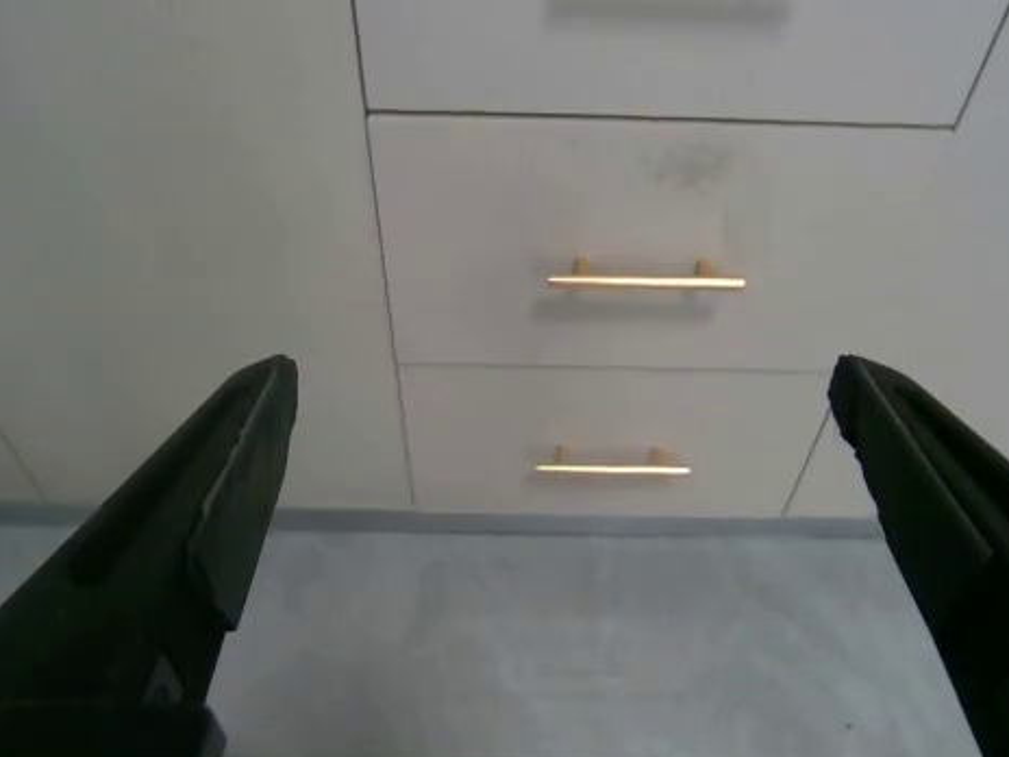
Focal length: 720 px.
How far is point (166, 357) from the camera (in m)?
0.647
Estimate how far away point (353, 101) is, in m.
0.483
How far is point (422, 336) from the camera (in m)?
0.632
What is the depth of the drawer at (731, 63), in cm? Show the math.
True size ≈ 40.9 cm
Edges: (364, 63), (981, 63)
Apparent size = 981 - 364 = 617 px
Distance = focal length × true size / apparent size = 720 × 40.9 / 617 = 47.7 cm
